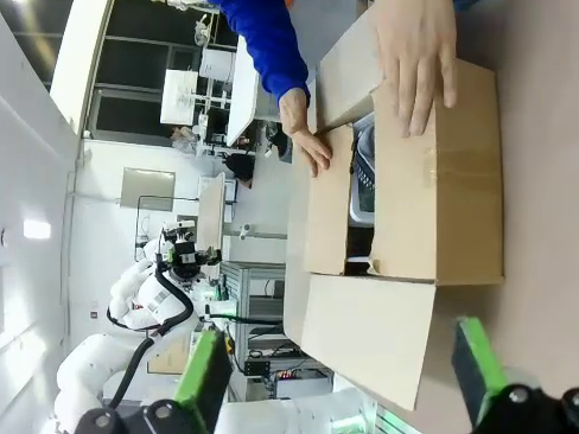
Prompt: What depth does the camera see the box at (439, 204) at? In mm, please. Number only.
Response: 403

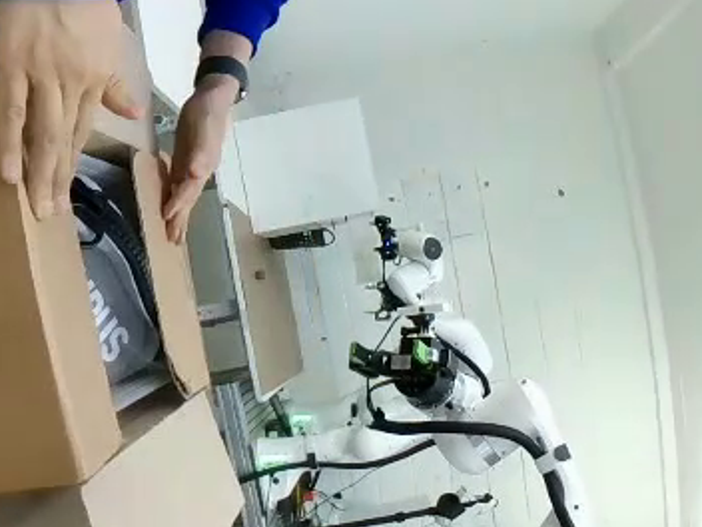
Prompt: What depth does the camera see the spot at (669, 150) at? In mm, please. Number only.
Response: 2857

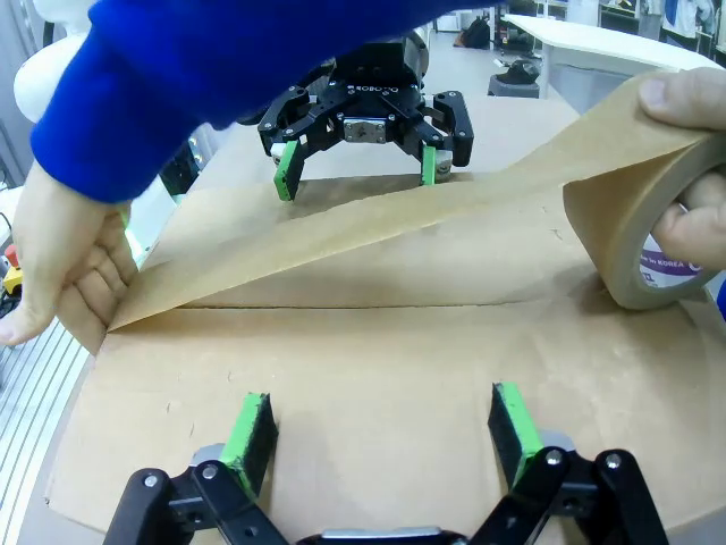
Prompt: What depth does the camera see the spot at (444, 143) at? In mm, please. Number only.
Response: 259

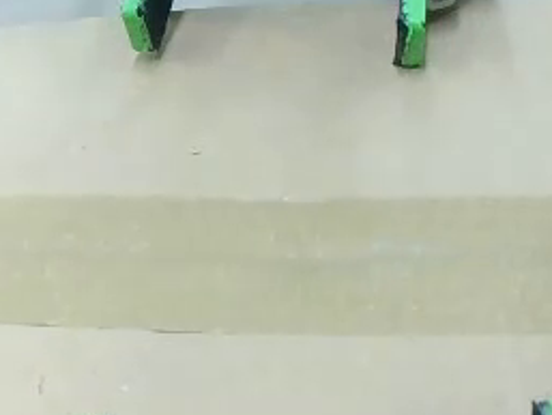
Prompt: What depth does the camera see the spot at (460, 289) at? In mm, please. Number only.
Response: 191

